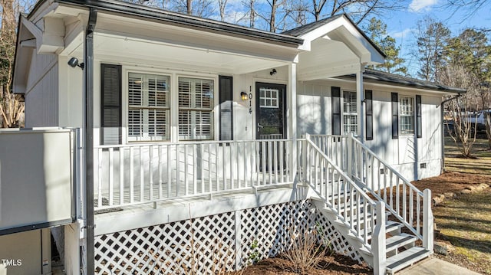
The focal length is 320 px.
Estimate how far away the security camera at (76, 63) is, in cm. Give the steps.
Opposite edges: (67, 61), (84, 67)
Real size ≈ 21.6 cm
Size in pixels = sqrt((84 - 67)^2 + (67 - 61)^2) = 18 px
Depth = focal length * real size / size in pixels = 320 * 21.6 / 18 = 384.0 cm
